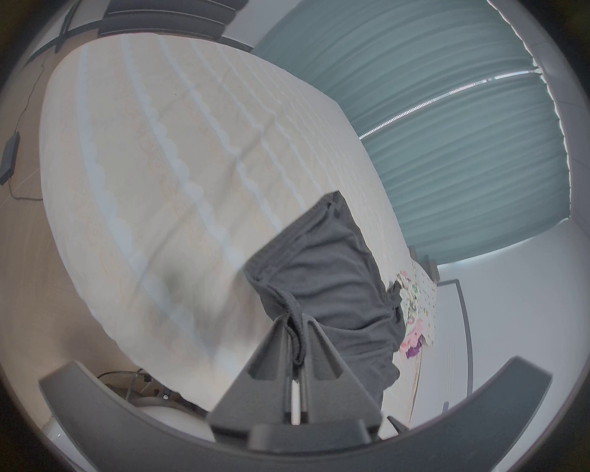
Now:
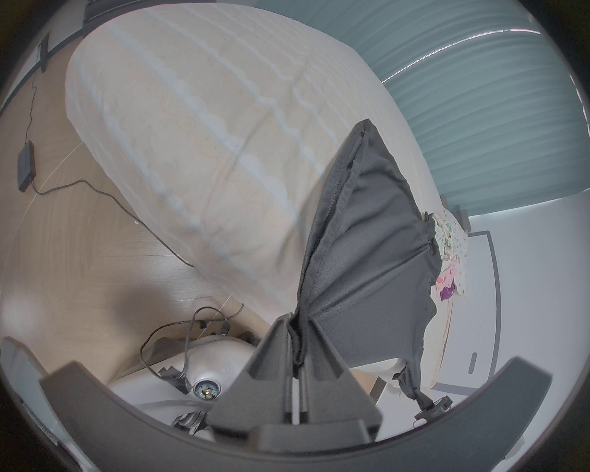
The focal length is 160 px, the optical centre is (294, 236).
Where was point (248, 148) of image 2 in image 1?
[153, 266]
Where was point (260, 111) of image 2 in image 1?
[180, 207]
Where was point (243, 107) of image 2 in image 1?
[159, 204]
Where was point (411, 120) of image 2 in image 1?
[384, 176]
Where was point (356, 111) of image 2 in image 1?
[319, 182]
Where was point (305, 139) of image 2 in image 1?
[235, 239]
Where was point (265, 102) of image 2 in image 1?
[191, 193]
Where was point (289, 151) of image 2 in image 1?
[207, 262]
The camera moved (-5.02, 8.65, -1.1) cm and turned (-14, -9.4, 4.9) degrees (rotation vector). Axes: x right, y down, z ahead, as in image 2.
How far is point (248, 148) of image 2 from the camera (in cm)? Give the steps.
Match in image 1: (153, 266)
Lens distortion: too large to triangulate
Depth by eye ≈ 13.3 cm
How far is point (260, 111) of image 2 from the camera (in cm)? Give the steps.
Match in image 1: (180, 207)
Lens distortion: too large to triangulate
Depth by eye ≈ 14.5 cm
